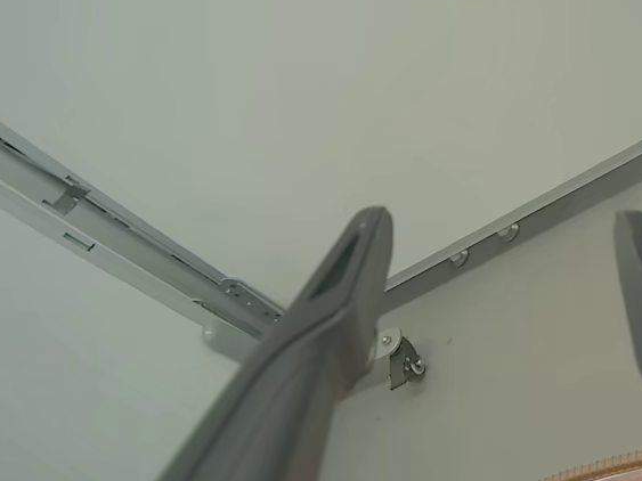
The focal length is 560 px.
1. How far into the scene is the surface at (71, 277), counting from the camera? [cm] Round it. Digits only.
78
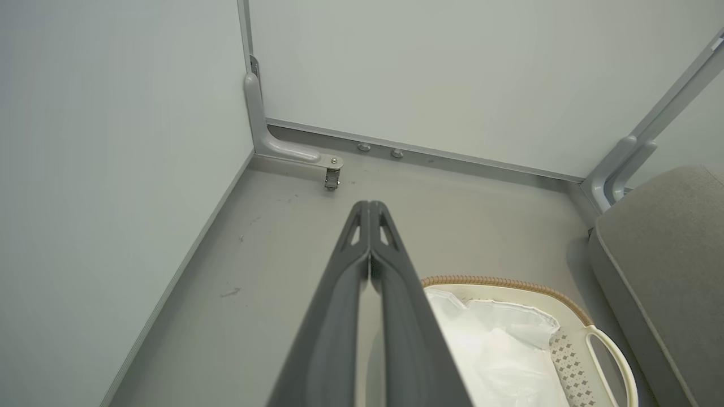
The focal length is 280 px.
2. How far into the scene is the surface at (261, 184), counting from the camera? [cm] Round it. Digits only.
67
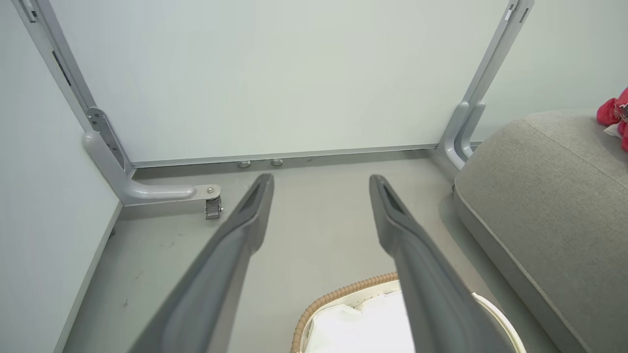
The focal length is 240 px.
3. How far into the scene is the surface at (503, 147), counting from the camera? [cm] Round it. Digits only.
48
